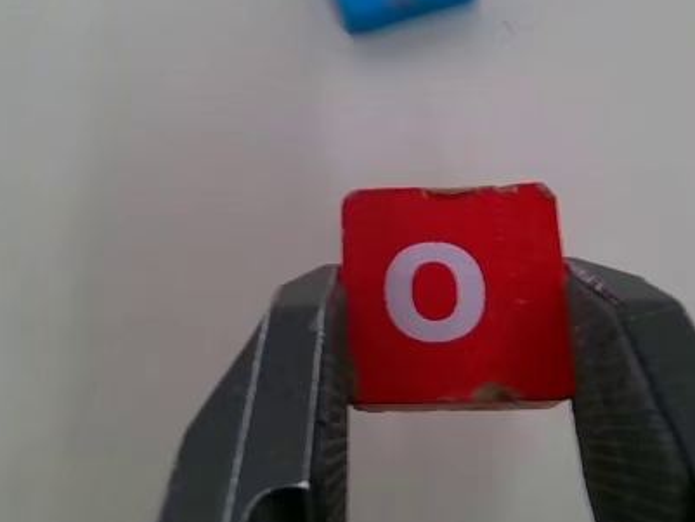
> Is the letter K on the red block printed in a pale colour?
The pale character on the red block is an O, not a K.
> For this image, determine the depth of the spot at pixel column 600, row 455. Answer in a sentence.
The depth is 0.077 m.
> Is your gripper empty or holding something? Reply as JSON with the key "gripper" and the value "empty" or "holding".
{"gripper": "holding"}
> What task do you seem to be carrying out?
I seem to be picking up or moving a red block marked with an O.
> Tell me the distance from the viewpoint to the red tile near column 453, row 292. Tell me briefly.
Somewhere near 0.095 m.
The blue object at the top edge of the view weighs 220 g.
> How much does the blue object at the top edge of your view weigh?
The blue object weighs 220 g.
